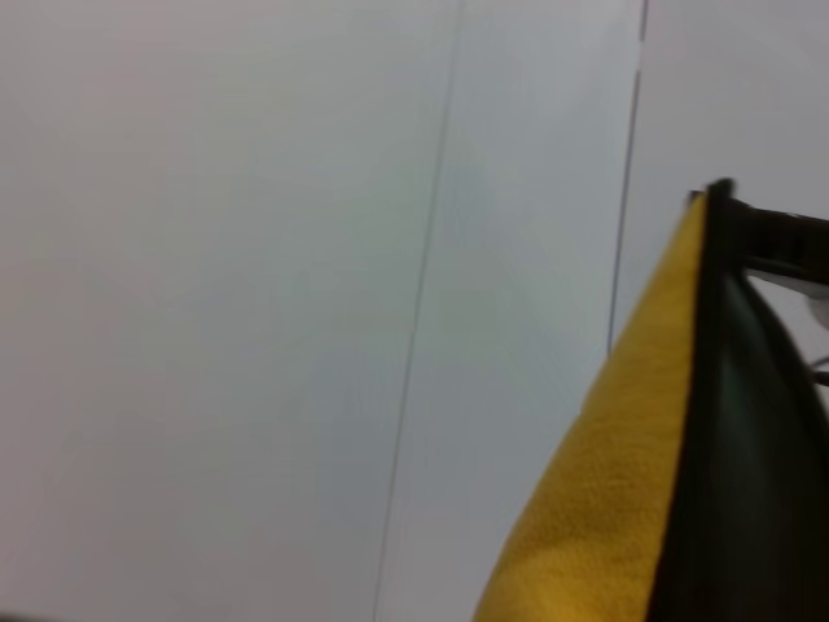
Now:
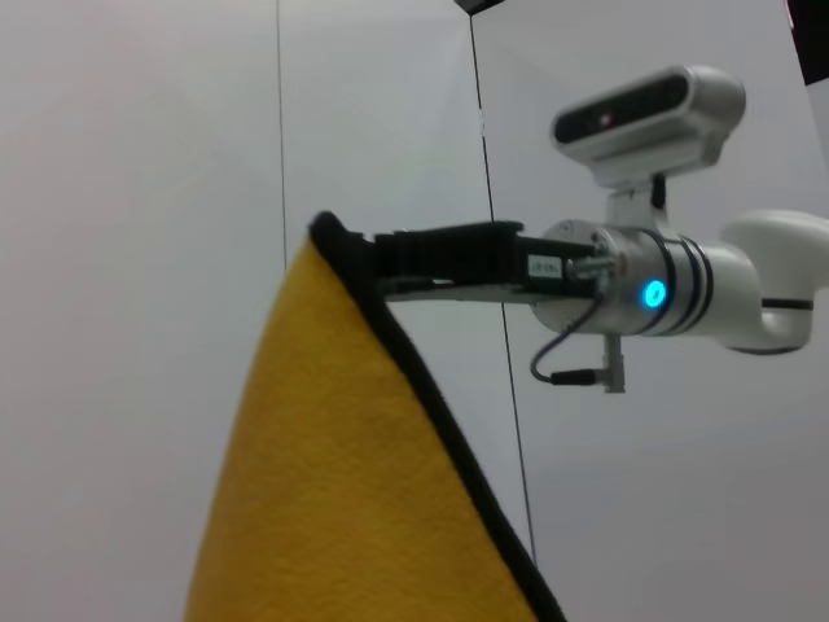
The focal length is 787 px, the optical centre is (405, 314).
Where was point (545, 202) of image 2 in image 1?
[676, 158]
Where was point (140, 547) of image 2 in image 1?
[264, 429]
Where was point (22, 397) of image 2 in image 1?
[186, 273]
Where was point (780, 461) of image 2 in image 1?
out of view
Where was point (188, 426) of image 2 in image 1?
[318, 326]
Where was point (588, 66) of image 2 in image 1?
[752, 23]
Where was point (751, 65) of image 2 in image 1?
out of view
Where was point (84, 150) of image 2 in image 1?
[268, 38]
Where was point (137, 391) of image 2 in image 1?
[281, 285]
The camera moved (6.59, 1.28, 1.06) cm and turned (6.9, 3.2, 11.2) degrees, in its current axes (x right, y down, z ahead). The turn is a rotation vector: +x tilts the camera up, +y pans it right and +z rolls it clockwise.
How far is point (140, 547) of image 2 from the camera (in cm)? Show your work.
In image 1: (264, 429)
Lens distortion: small
Corrected for the turn = (264, 429) rotated by (-6.9, -3.2, -11.2) degrees = (249, 560)
Disparity in x = 249 - 140 = 109 px
Pixels from centre = 249 - 405 = -156 px
Depth = (focal length · move right - pixels from centre · move ahead) / disparity = (787 · 6.59 - (-156) · 1.06) / 109 = (5186.33 - (-165.36)) / 109 = 5351.69 / 109 = 49.1 cm
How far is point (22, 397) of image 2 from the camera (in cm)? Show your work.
In image 1: (186, 273)
Lens distortion: small
Corrected for the turn = (186, 273) rotated by (-6.9, -3.2, -11.2) degrees = (142, 416)
Disparity in x = 142 - 22 = 120 px
Pixels from centre = 142 - 405 = -263 px
Depth = (focal length · move right - pixels from centre · move ahead) / disparity = (787 · 6.59 - (-263) · 1.06) / 120 = (5186.33 - (-278.78)) / 120 = 5465.11 / 120 = 45.5 cm
